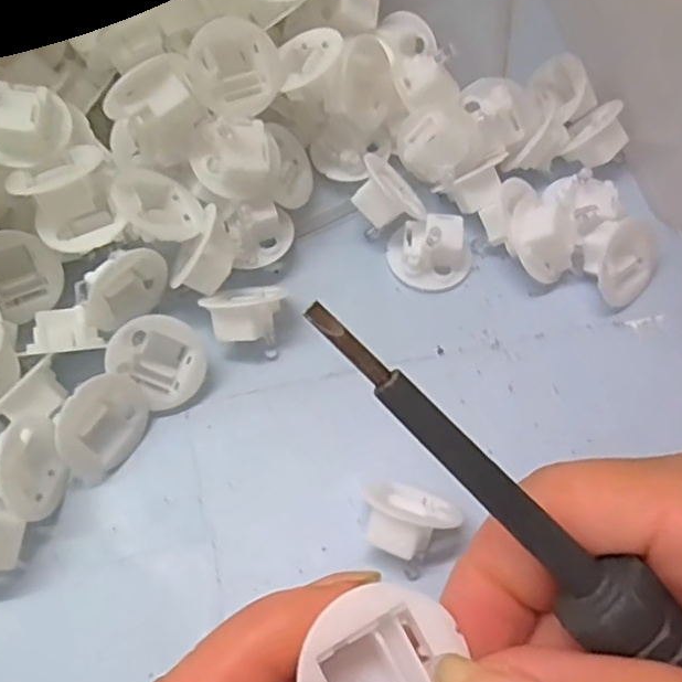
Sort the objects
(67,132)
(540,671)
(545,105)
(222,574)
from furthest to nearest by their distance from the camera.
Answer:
1. (545,105)
2. (67,132)
3. (222,574)
4. (540,671)

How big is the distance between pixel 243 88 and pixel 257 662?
19.6 centimetres

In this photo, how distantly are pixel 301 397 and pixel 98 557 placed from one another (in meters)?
0.085

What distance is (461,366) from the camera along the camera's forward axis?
0.254m

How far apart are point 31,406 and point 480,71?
1.071 ft

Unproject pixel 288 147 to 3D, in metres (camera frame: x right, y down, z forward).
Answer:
(-0.021, -0.077, 0.277)

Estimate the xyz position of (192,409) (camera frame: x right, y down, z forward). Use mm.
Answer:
(-53, 24, 247)

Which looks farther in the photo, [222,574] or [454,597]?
[222,574]

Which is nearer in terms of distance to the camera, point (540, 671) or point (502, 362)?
point (540, 671)

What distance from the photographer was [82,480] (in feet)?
0.770

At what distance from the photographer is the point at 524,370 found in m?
0.253

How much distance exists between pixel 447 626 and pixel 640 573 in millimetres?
38

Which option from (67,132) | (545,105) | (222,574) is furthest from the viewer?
(545,105)

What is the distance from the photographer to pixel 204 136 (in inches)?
9.76

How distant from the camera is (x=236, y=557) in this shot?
22.3cm

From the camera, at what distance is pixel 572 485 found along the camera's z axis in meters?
0.130

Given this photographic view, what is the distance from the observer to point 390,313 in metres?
0.265

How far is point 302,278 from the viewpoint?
27.4cm

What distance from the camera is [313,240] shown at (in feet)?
0.924

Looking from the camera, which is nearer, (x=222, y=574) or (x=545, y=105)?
(x=222, y=574)

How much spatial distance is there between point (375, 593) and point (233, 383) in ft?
0.425

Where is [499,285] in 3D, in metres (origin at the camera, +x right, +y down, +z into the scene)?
(0.061, -0.022, 0.270)

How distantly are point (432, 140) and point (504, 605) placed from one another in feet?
0.598
